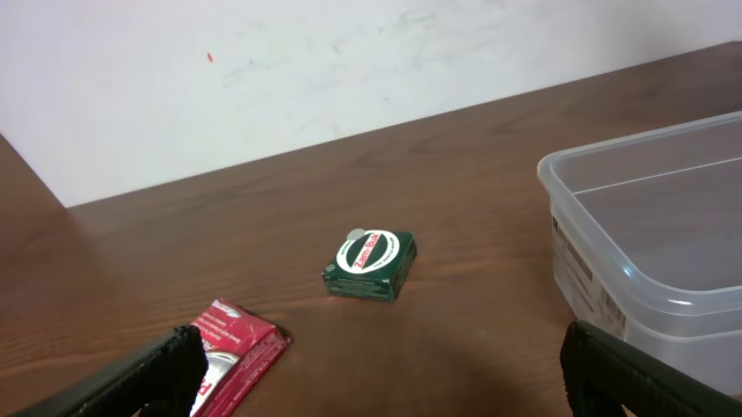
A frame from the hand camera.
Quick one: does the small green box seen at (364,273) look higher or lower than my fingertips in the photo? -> In the photo, the small green box seen at (364,273) appears higher than the fingertips.
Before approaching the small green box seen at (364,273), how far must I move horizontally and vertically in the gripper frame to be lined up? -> You'd move 0.3in left and 4.4in down.
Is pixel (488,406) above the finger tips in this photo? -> No.
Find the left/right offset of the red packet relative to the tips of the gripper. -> Roughly 3.6in left for the red packet.
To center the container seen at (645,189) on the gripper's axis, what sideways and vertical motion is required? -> It's 8.1in right and 1.5in down in the gripper's frame.
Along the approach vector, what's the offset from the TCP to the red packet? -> Roughly 5.1in ahead of the tips.
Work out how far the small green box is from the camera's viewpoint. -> I'd say 12.2in.
